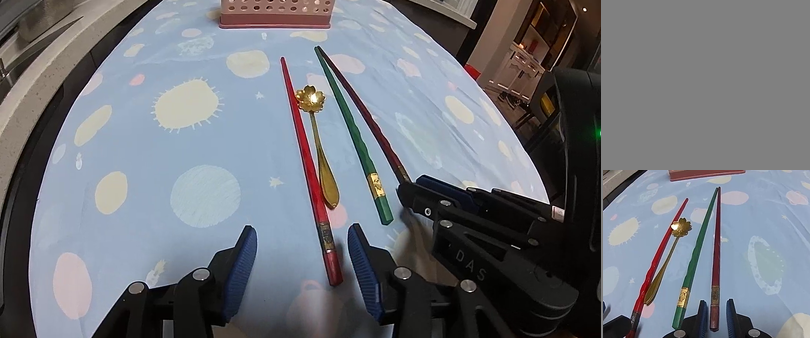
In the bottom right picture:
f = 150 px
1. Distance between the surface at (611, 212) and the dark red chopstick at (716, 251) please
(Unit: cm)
about 29.5cm
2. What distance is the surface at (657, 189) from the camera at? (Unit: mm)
about 312mm
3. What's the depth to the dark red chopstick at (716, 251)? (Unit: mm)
about 162mm
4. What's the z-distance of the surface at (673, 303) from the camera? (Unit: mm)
about 133mm
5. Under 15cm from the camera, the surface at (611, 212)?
no
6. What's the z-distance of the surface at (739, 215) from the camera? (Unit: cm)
about 19.6cm
